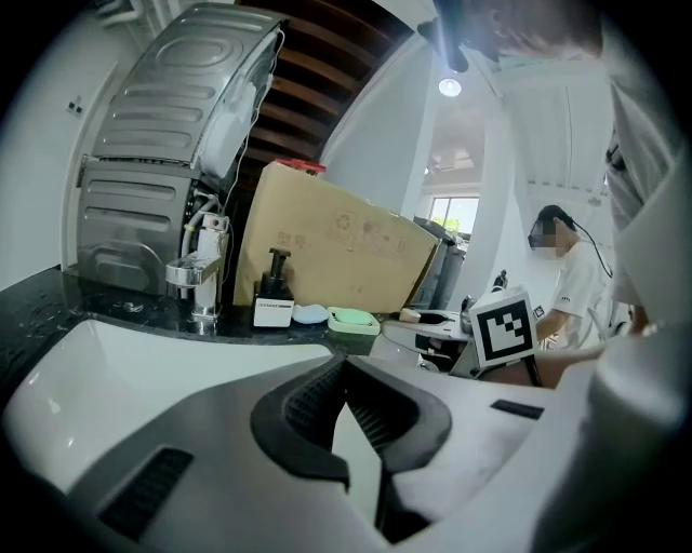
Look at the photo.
Need depth of the surface at column 335, row 314 from the camera. Use mm.
368 millimetres.

Is it the surface at column 200, row 312 or the surface at column 343, row 251 that's closer to the camera?
The surface at column 200, row 312.

I'd like the distance from the camera to the surface at column 351, row 162. Use mm.
1179 millimetres.

what's the gap in depth from the surface at column 362, row 157 to the surface at column 270, row 145
Use mm.
365 millimetres.

How long would a straight line from the surface at column 335, row 314 to the surface at column 343, row 251 be, in mm?
146 millimetres.

How far is the surface at column 423, row 257 from where the picture was taken, in mm?
495 millimetres.

How far apart, point to point, are the surface at column 351, row 162 and the surface at column 270, row 145, in mm?
1028 millimetres.

